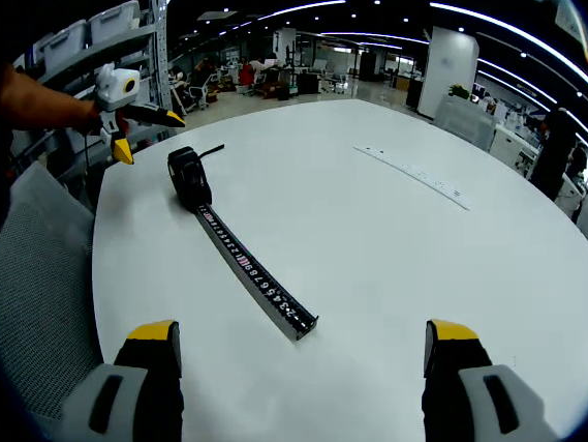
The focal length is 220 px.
> What's the depth to pixel (370,145), in centimetres?
50.8 cm.
> In this picture, how far from the camera is the blade at (254,277), in centimetres?
21.4 cm.
> Pixel (281,395) and pixel (144,134): which is further from the camera?
Pixel (144,134).
